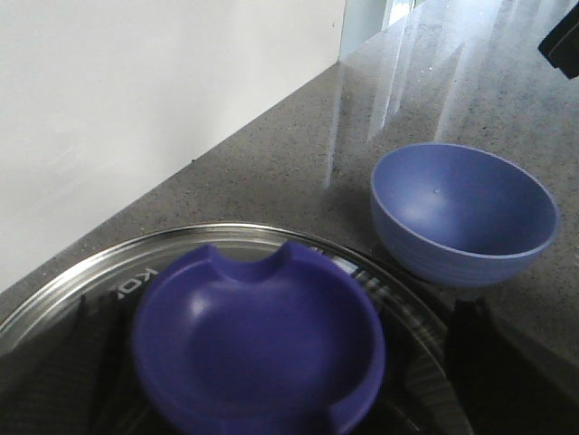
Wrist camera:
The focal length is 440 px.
> Which one is deeper in the image, the round blue knob at <258, 344> or the point at <323, 24>? Return JSON.
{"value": "point at <323, 24>"}
> Guess how far the point at <295, 368> is from the lens. Answer in centimeters. Return JSON.
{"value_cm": 11.0}
> i need the depth for the point at <337, 246>
Answer in centimeters. Return JSON.
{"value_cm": 18.1}
> Range to the point at <154, 294>? Answer in centimeters. Return JSON.
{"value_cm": 11.0}
> What's the camera depth reading for the point at <467, 22>? Answer in centimeters. Return JSON.
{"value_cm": 92.9}
